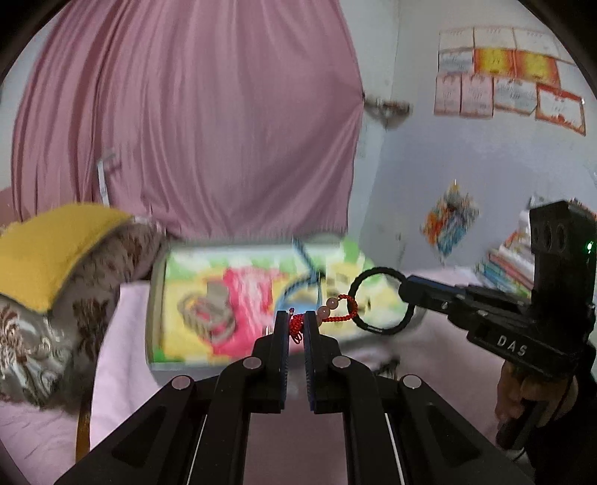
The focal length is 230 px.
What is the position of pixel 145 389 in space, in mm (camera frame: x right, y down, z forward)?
(-135, 117, 150)

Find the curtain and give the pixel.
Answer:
[193, 112]

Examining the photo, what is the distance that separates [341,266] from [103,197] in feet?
4.258

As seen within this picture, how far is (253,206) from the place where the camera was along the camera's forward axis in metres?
1.317

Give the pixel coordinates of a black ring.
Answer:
(380, 300)

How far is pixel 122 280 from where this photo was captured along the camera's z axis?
21.13 inches

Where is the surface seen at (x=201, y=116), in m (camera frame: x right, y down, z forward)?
(-0.493, -0.758, 0.968)

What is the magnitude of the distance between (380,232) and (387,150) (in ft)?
1.921

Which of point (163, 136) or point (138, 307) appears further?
point (163, 136)

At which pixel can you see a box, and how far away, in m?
(193, 298), 0.237 m

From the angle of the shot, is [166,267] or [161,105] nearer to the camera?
[166,267]

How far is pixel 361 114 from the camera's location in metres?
1.234

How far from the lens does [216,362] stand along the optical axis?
16.2cm

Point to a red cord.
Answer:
(338, 311)

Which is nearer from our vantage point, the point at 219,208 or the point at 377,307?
the point at 377,307

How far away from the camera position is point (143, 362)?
17.5cm

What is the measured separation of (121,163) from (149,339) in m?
1.308

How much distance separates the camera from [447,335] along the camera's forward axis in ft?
0.961

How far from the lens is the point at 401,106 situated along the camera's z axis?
1097mm

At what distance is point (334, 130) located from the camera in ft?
4.036

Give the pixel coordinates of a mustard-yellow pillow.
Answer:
(56, 246)

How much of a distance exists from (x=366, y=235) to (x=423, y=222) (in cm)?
53.0
